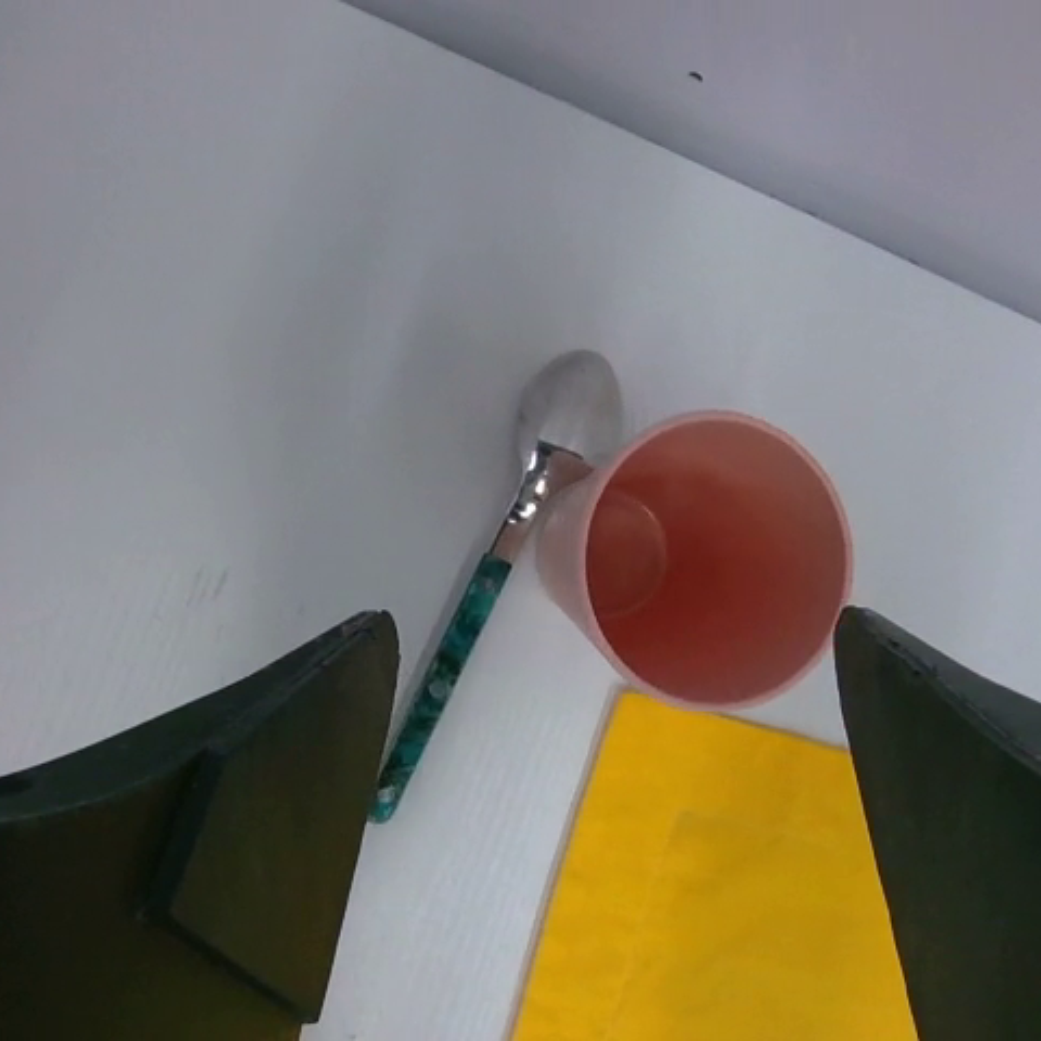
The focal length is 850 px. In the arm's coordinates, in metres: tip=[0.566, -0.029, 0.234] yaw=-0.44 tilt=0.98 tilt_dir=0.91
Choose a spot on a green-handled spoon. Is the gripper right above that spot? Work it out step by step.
Green-handled spoon: pixel (569, 423)
Spot straight below the gripper: (466, 605)
Offset right in the picture: about 0.043 m
Offset up in the picture: about 0.076 m
Picture right, in the arm's axes = (cos(yaw), sin(yaw)) = (cos(-0.44), sin(-0.44)) = (0.905, -0.426)
Picture up, in the arm's axes = (-sin(yaw), cos(yaw)) = (0.426, 0.905)
Move = offset right * picture right + offset up * picture up = 0.043 * (0.905, -0.426) + 0.076 * (0.426, 0.905) = (0.071, 0.050) m
Target = tip + move = (0.566, -0.029) + (0.071, 0.050) = (0.637, 0.021) m
Distance to move = sqrt(0.071^2 + 0.050^2) = 0.087 m
Lined up (within 0.02 m)? 0.087 >= 0.02, so no
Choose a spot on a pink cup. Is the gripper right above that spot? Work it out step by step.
Pink cup: pixel (695, 558)
Spot straight below the gripper: (466, 605)
Offset right in the picture: about 0.089 m
Offset up in the picture: about 0.019 m
Picture right, in the arm's axes = (cos(yaw), sin(yaw)) = (cos(-0.44), sin(-0.44)) = (0.905, -0.426)
Picture up, in the arm's axes = (-sin(yaw), cos(yaw)) = (0.426, 0.905)
Move = offset right * picture right + offset up * picture up = 0.089 * (0.905, -0.426) + 0.019 * (0.426, 0.905) = (0.089, -0.021) m
Target = tip + move = (0.566, -0.029) + (0.089, -0.021) = (0.655, -0.050) m
Distance to move = sqrt(0.089^2 + (-0.021)^2) = 0.091 m
Lined up (within 0.02 m)? 0.091 >= 0.02, so no
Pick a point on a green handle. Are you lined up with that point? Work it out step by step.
Green handle: pixel (489, 580)
Spot straight below the gripper: (466, 605)
Offset right in the picture: about 0.008 m
Offset up in the picture: about 0.011 m
Picture right, in the arm's axes = (cos(yaw), sin(yaw)) = (cos(-0.44), sin(-0.44)) = (0.905, -0.426)
Picture up, in the arm's axes = (-sin(yaw), cos(yaw)) = (0.426, 0.905)
Move = offset right * picture right + offset up * picture up = 0.008 * (0.905, -0.426) + 0.011 * (0.426, 0.905) = (0.012, 0.007) m
Target = tip + move = (0.566, -0.029) + (0.012, 0.007) = (0.578, -0.022) m
Distance to move = sqrt(0.012^2 + 0.007^2) = 0.014 m
Lined up (within 0.02 m)? 0.014 < 0.02, so yes
